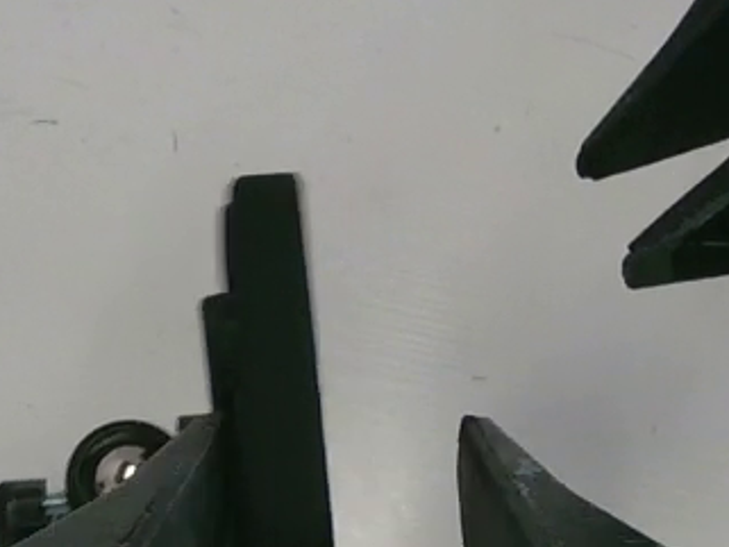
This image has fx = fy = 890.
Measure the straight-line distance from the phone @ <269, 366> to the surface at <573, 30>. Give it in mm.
About 467 millimetres apart.
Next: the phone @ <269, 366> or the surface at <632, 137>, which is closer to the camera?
The phone @ <269, 366> sits closer.
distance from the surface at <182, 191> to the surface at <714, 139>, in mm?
I'd say 281 millimetres.
